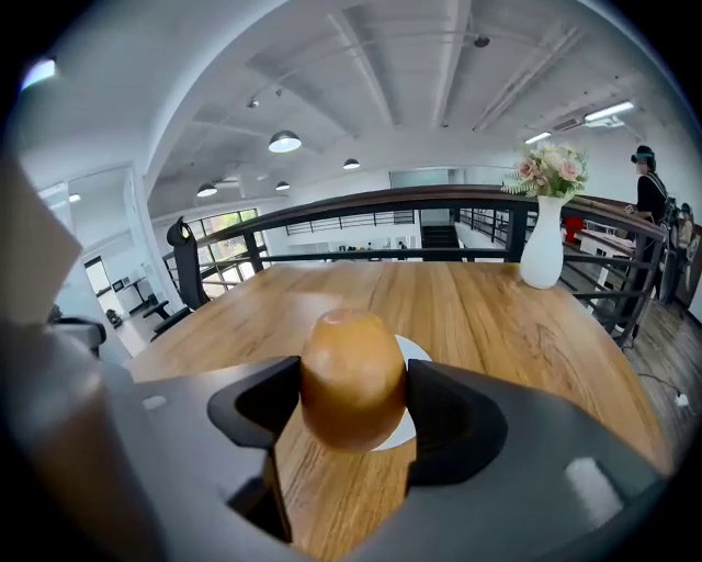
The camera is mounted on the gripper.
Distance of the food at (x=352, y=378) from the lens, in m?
0.07 m.

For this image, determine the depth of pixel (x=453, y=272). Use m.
0.40 m.

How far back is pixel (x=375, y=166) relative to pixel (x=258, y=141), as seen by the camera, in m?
1.55 m.

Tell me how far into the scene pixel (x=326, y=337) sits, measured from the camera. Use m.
0.09 m.

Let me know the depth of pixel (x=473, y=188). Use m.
0.42 m.

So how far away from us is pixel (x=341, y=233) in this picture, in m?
5.72 m.

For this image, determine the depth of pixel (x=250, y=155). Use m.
3.89 m.

